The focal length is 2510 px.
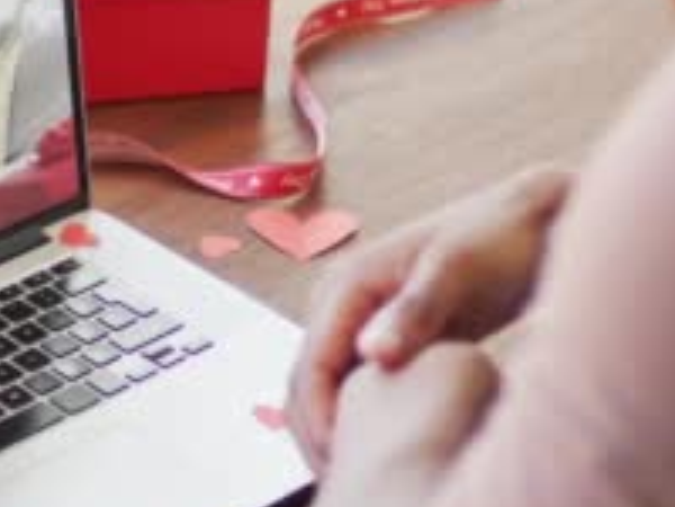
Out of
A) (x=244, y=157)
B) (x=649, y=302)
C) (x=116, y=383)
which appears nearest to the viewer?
(x=649, y=302)

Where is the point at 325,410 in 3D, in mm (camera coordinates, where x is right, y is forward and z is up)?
(-5, 1037, -65)

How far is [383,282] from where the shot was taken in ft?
3.55

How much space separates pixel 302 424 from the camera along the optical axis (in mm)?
1048

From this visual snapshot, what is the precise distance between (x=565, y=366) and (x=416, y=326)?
0.33 meters

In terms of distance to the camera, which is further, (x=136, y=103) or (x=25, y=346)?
(x=136, y=103)

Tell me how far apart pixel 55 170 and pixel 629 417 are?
2.43 feet

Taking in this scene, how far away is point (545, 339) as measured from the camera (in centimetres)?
72

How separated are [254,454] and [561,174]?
0.68 feet

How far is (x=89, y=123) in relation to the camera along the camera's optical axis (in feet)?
4.97

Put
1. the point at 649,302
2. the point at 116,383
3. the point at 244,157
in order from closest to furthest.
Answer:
the point at 649,302 → the point at 116,383 → the point at 244,157

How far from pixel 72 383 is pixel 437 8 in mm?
507

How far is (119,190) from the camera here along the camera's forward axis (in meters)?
1.44

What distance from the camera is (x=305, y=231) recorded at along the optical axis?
55.3 inches

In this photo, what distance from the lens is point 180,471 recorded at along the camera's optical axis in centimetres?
119

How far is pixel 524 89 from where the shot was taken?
5.11 ft

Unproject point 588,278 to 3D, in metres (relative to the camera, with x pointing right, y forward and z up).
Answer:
(0.07, 0.70, -0.01)

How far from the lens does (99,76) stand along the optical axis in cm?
152

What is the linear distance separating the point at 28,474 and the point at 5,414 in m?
0.05

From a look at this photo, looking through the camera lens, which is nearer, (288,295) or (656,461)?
(656,461)

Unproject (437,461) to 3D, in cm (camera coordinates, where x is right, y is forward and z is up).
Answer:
(4, 90, -7)

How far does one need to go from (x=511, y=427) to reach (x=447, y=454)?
18cm
